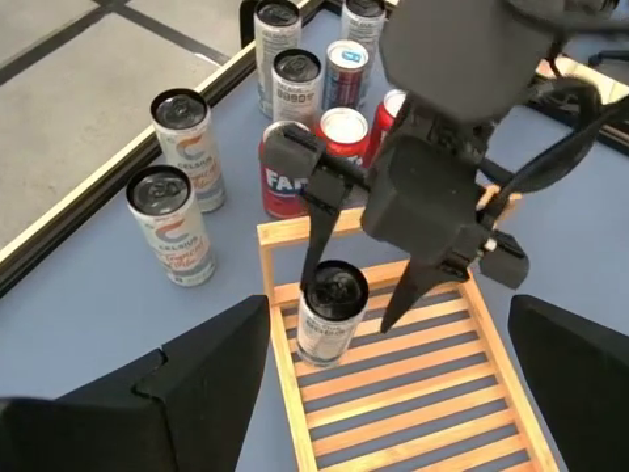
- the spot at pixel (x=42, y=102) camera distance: 1631 mm
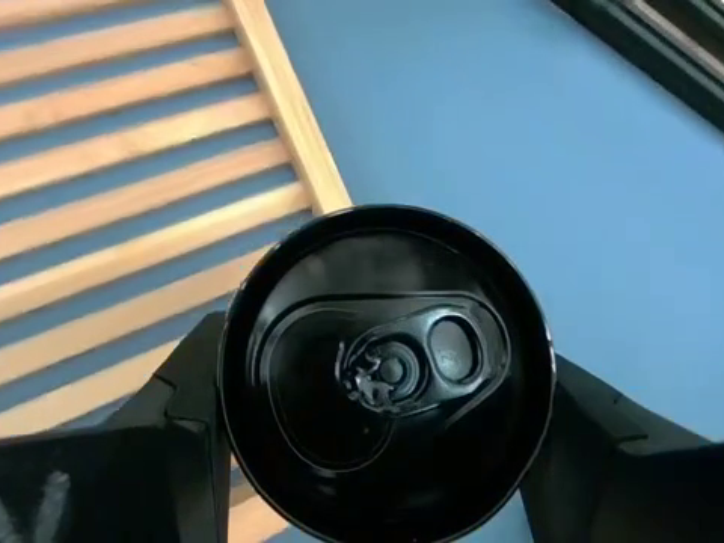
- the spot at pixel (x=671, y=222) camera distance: 349 mm
